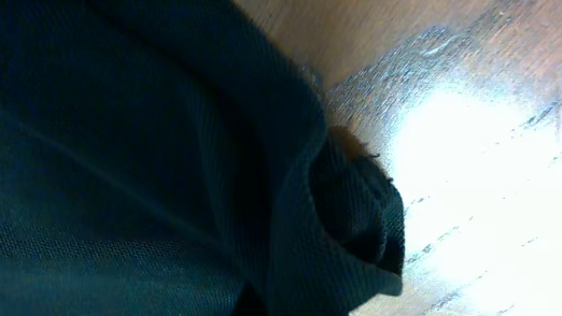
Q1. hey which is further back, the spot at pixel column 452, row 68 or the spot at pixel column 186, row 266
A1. The spot at pixel column 186, row 266

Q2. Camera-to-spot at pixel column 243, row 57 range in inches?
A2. 2.9 in

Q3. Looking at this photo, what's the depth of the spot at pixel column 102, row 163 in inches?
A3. 3.4 in

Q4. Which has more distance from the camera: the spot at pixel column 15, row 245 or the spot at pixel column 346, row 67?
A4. The spot at pixel column 15, row 245

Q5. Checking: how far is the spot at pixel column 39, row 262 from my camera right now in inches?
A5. 3.9 in

